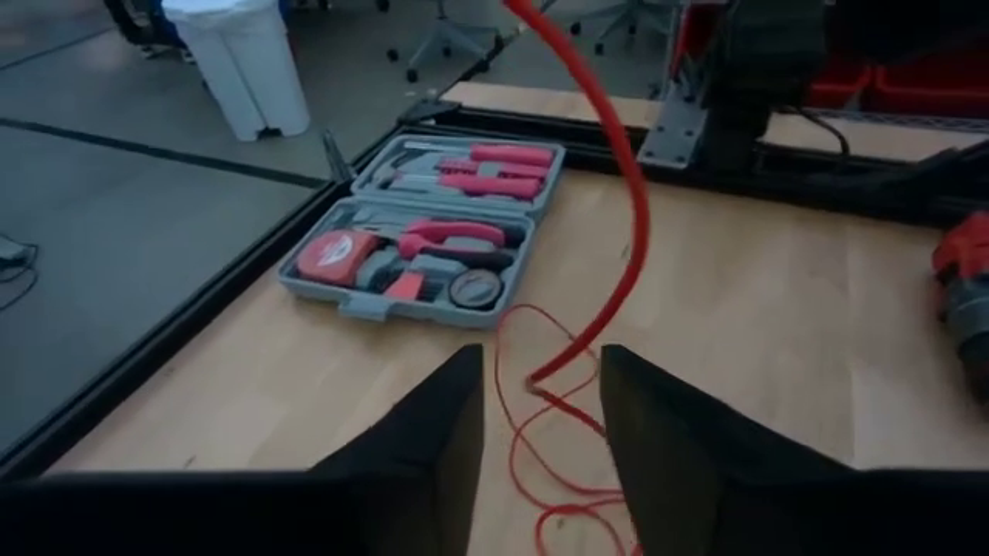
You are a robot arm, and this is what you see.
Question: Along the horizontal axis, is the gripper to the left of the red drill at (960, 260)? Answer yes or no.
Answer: Yes.

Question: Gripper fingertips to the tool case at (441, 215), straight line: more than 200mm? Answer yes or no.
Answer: Yes.

